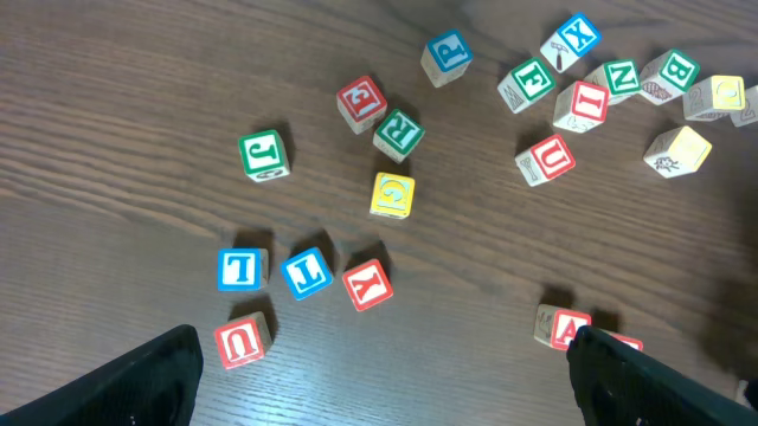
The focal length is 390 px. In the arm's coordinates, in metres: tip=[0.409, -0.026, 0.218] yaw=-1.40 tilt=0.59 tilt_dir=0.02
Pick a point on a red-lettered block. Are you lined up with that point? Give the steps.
Red-lettered block: at (367, 283)
Going straight down, the gripper lands at: (353, 290)
Gap right in the image ≈ 0.010 m
Gap up in the image ≈ 0.005 m
Image right, in the arm's axes = (cos(yaw), sin(yaw)) = (cos(-1.40), sin(-1.40)) = (0.170, -0.985)
Image up, in the arm's axes = (-sin(yaw), cos(yaw)) = (0.985, 0.170)
Move = gap right · image right + gap up · image up = 0.010 · (0.170, -0.985) + 0.005 · (0.985, 0.170) = (0.007, -0.009) m
Goal = tip + move = (0.409, -0.026) + (0.007, -0.009) = (0.416, -0.035) m
Length of the move = √(0.007² + (-0.009)²) = 0.011 m
Lined up (within 0.02 m)? 0.011 < 0.02, so yes
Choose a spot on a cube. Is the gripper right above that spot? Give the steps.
Cube: at (577, 37)
Going straight down, the gripper lands at: (353, 290)
Gap right in the image ≈ 0.181 m
Gap up in the image ≈ 0.210 m
Image right, in the arm's axes = (cos(yaw), sin(yaw)) = (cos(-1.40), sin(-1.40)) = (0.170, -0.985)
Image up, in the arm's axes = (-sin(yaw), cos(yaw)) = (0.985, 0.170)
Move = gap right · image right + gap up · image up = 0.181 · (0.170, -0.985) + 0.210 · (0.985, 0.170) = (0.238, -0.143) m
Goal = tip + move = (0.409, -0.026) + (0.238, -0.143) = (0.647, -0.169) m
Length of the move = √(0.238² + (-0.143)²) = 0.278 m
Lined up (within 0.02 m)? 0.278 ≥ 0.02, so no
